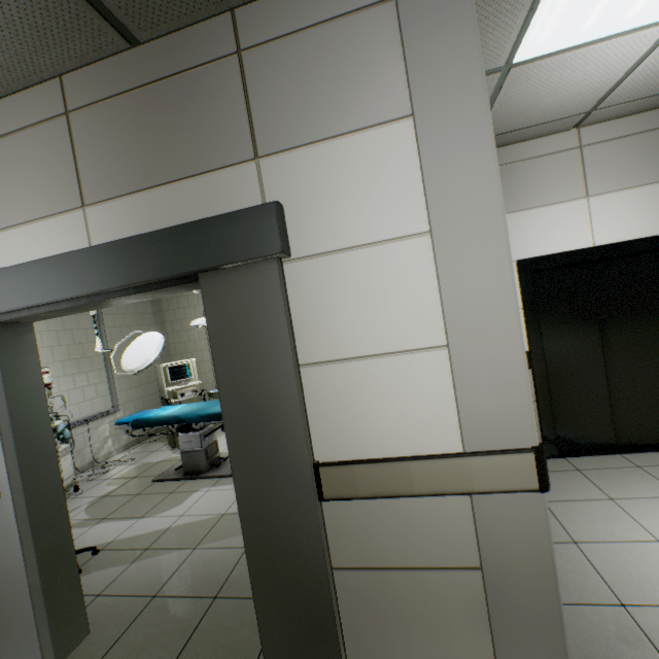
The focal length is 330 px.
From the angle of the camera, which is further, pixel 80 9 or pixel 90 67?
pixel 90 67

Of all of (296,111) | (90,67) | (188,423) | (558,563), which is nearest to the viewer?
(296,111)

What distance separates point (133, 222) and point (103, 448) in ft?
18.7

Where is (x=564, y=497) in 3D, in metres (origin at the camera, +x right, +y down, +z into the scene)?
(2.00, 1.43, 2.80)

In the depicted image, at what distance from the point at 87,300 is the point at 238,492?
129cm

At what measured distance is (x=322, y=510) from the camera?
1592 mm

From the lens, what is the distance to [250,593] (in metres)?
2.31

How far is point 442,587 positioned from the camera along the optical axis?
4.93ft

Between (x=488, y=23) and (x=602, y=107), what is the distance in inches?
76.1

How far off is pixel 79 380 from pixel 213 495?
3.51m

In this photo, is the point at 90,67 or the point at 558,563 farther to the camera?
the point at 558,563

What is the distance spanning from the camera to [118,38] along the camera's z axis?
1.57m

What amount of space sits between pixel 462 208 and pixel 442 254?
0.67 feet

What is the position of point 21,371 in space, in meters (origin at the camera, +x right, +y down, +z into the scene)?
(-1.90, 0.26, 2.03)

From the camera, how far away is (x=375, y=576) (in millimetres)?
1563

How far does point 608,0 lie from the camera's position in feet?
5.92

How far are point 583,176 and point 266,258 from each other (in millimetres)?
3557

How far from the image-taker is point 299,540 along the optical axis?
1547 millimetres

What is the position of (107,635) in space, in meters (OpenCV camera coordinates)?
(-1.45, 2.00, 2.15)

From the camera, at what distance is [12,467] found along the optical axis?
75.1 inches

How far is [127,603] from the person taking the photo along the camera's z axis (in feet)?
7.87

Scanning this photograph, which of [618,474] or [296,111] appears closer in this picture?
[296,111]

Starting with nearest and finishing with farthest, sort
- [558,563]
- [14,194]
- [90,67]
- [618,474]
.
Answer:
[90,67] < [14,194] < [558,563] < [618,474]
